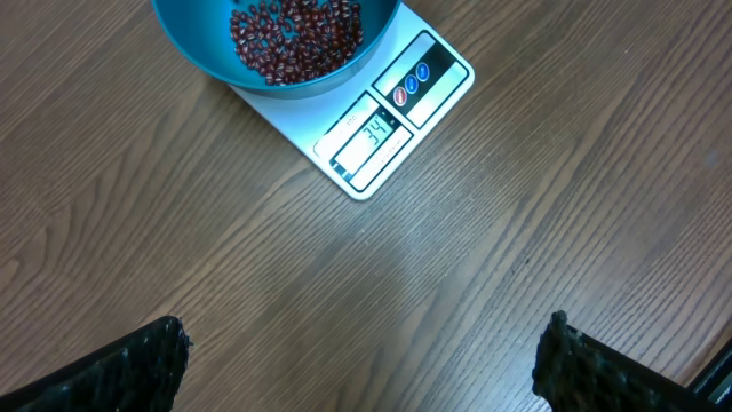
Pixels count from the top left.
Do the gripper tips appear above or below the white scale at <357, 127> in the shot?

Below.

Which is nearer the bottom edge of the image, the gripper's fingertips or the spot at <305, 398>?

The spot at <305, 398>.

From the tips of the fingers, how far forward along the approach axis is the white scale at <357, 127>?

23.8 cm.

